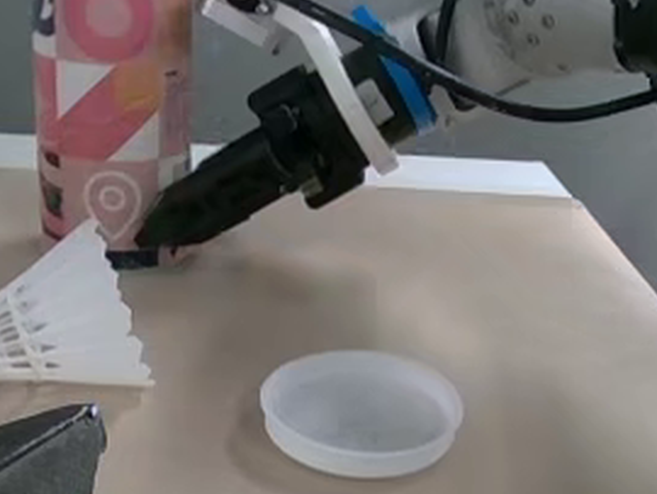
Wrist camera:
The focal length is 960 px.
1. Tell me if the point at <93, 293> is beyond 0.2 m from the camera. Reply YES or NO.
YES
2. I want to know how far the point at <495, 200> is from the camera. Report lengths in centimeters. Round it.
59 cm
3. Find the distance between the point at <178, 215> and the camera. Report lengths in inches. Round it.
17 in
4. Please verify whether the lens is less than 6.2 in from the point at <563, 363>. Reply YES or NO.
NO
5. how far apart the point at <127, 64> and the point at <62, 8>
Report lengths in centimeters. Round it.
3 cm
